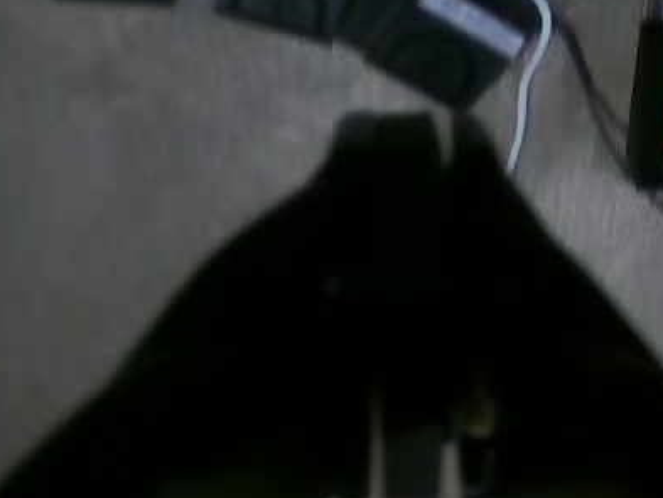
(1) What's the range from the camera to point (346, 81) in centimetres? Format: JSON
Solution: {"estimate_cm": 71.3}
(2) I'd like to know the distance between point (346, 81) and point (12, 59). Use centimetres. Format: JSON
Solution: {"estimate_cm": 26.5}
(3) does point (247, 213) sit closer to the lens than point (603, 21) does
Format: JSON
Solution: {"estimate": false}
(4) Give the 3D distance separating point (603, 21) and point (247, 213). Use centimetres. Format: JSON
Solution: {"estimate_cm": 33.9}
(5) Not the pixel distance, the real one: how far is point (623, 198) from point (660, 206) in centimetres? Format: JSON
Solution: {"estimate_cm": 3.2}
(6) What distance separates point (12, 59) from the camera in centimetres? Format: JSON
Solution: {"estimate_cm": 74.2}
